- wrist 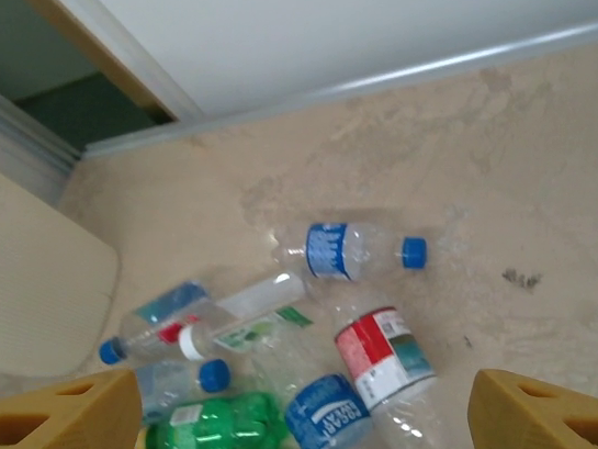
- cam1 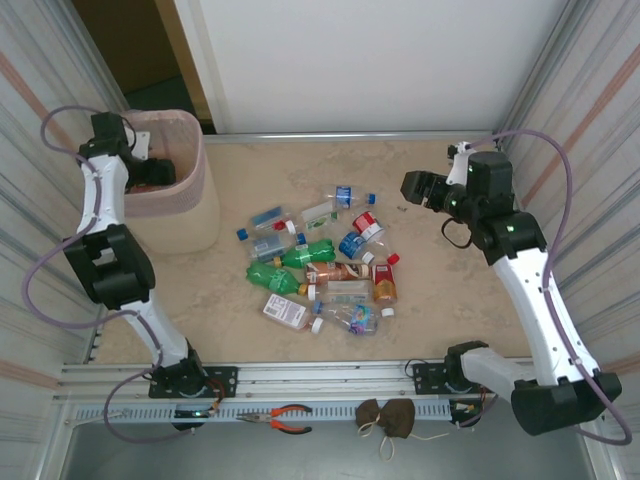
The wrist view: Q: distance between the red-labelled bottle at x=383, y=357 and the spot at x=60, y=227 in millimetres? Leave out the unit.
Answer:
459
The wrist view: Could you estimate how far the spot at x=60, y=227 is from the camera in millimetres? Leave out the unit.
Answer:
570
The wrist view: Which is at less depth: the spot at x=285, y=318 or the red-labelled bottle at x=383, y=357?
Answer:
red-labelled bottle at x=383, y=357
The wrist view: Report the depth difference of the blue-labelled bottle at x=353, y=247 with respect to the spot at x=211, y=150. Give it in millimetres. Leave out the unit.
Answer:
-265
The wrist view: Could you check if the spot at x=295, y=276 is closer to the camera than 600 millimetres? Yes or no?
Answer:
Yes.
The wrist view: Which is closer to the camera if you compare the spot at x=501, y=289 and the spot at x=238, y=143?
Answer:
spot at x=501, y=289
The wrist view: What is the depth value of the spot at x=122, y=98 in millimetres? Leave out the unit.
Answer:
2619
